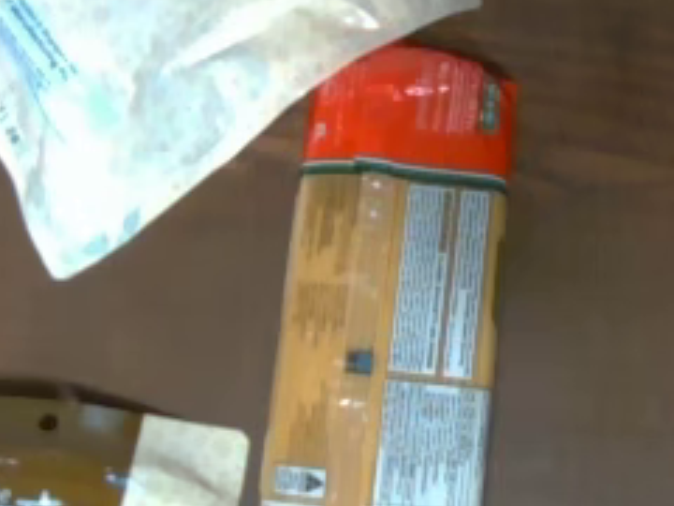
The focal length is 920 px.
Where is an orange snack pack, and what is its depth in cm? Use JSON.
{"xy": [377, 417], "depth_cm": 35.2}
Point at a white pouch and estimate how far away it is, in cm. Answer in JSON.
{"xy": [169, 66], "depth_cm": 36.6}
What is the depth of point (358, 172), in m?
0.358
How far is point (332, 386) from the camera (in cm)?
35.3
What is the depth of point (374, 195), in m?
0.357
